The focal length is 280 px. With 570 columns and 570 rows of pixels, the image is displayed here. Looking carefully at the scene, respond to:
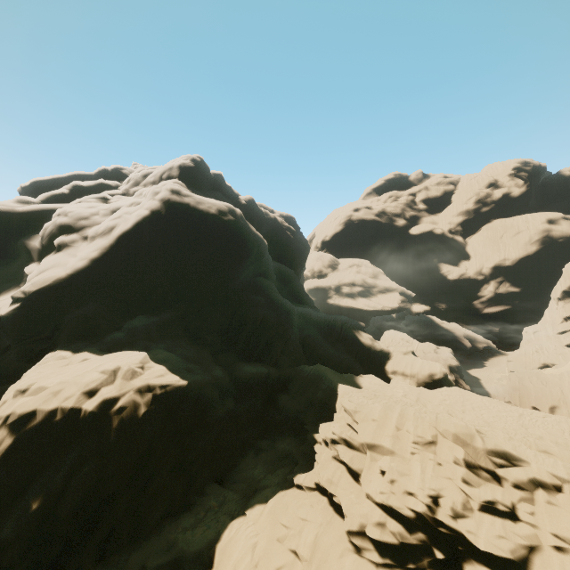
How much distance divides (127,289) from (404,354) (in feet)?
109

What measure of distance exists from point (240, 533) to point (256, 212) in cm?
4586

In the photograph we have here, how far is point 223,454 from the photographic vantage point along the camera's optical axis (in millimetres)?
17391

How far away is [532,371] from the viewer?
4866 cm

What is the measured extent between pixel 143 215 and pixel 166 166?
15.8m

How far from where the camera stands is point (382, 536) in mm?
10562

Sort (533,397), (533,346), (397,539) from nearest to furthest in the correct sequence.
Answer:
(397,539) → (533,397) → (533,346)

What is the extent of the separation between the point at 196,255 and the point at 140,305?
21.5 feet

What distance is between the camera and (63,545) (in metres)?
11.2

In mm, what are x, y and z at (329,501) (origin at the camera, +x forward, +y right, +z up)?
(12953, 2044, -9857)

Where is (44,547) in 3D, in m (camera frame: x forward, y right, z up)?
(10.89, -9.21, -10.02)

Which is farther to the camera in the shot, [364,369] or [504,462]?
[364,369]

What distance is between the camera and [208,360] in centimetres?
2200

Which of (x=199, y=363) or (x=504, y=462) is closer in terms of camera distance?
(x=504, y=462)

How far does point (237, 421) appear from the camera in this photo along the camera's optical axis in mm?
19297

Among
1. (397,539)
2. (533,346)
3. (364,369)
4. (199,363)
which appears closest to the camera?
(397,539)

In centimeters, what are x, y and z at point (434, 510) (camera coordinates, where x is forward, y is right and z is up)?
(1089, 570, -863)

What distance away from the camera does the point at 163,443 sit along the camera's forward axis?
569 inches

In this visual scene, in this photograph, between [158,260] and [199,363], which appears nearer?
[199,363]

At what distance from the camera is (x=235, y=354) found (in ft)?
81.5

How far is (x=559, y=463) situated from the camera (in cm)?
1216

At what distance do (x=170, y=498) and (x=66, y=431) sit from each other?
5771mm

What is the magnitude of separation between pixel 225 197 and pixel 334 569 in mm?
45854
